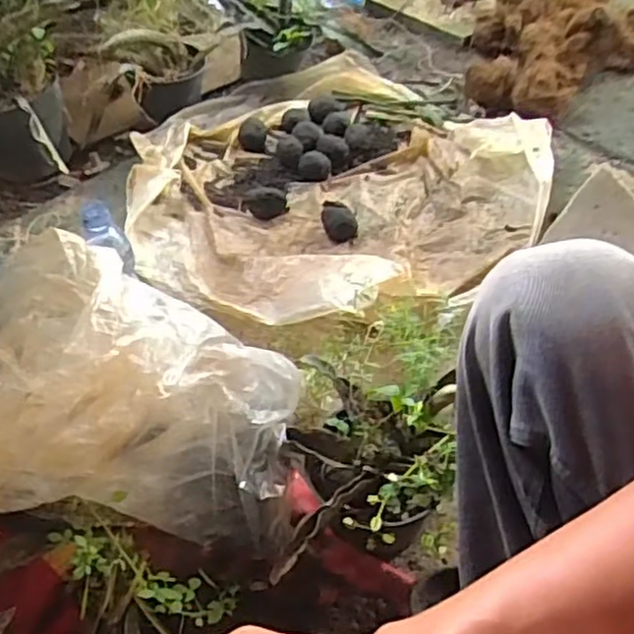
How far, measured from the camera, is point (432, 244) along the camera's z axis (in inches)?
42.59

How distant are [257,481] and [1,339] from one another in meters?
0.290

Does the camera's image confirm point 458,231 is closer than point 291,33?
Yes

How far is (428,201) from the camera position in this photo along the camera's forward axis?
1.167 meters

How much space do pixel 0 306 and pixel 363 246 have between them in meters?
0.557

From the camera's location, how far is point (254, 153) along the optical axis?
126.2 cm

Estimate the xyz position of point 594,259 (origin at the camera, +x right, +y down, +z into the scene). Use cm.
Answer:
(16.9, -3.5, 43.4)

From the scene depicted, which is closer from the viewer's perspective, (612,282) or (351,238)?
(612,282)

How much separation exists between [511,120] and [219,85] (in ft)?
1.926

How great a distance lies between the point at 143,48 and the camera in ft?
4.133

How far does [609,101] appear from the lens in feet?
4.402

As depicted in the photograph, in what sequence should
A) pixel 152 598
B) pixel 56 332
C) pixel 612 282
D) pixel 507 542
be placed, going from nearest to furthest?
pixel 612 282 → pixel 507 542 → pixel 152 598 → pixel 56 332

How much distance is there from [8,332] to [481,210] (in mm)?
755

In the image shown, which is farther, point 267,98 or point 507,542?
point 267,98

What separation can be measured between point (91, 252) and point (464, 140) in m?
0.813

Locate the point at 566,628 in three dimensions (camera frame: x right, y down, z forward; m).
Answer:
(0.125, 0.157, 0.345)

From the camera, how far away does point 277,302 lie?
93.1cm

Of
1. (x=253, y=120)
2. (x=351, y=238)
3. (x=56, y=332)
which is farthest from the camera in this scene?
(x=253, y=120)

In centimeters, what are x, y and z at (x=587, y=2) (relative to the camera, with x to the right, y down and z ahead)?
(53.4, -62.0, 144.0)

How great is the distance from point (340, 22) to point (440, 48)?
0.225m

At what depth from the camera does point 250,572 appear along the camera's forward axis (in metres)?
0.715

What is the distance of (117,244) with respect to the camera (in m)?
0.816

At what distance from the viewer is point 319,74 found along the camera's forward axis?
137.7cm
